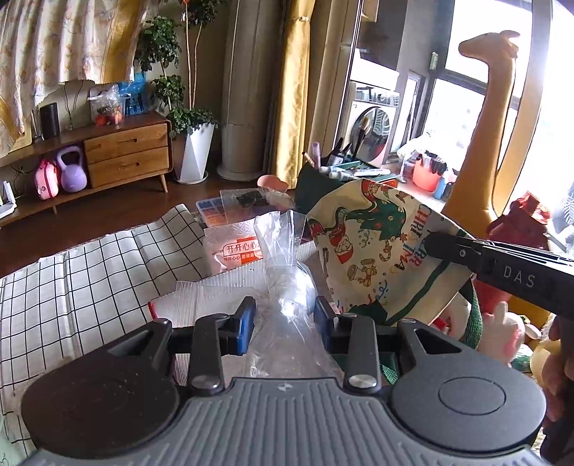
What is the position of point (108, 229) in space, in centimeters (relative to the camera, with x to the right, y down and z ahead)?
(-95.0, -4.8, 123.3)

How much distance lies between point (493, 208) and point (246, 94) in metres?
1.434

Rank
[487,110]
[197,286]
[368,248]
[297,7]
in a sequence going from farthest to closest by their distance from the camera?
[297,7], [487,110], [197,286], [368,248]

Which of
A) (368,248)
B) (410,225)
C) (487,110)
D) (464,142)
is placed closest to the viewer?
(410,225)

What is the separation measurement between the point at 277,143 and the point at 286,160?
123 mm

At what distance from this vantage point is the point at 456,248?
146mm

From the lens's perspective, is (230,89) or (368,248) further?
(230,89)

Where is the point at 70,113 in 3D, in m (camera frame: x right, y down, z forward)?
(-1.329, -0.779, 1.135)

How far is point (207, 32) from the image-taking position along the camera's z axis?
1241 mm

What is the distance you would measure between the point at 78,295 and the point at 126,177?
1218mm

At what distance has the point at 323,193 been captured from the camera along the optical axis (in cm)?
49.0

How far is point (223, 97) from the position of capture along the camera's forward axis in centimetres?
153.0

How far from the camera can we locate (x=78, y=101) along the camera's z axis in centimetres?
113.0

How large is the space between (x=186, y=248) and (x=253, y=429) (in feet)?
1.510

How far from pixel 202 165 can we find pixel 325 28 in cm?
116.4

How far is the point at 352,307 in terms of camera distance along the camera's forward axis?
0.221m

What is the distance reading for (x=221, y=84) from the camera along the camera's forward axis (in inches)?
60.11

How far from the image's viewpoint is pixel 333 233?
0.829 feet

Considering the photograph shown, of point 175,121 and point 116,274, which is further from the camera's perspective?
point 175,121

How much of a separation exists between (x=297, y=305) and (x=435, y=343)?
79 mm

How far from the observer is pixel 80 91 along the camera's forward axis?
1098mm

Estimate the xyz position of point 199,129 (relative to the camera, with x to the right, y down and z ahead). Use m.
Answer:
(-0.508, -0.652, 1.458)

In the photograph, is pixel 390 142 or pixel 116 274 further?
pixel 390 142
